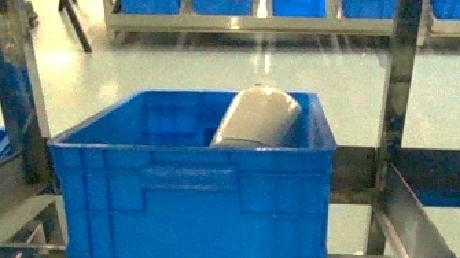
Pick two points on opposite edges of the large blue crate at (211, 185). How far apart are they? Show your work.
Real size: about 29.9 cm
Opposite edges: (63, 183), (329, 187)
Apparent size = sqrt((329 - 63)^2 + (187 - 183)^2) = 266 px
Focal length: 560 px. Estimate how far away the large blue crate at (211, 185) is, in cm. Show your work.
Distance from the camera = focal length * real size / apparent size = 560 * 29.9 / 266 = 62.9 cm
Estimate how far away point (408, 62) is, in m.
0.92
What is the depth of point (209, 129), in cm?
100.2
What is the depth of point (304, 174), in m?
0.61
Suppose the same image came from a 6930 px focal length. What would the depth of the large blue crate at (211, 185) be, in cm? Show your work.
Distance from the camera = focal length * real size / apparent size = 6930 * 29.9 / 266 = 779.0 cm
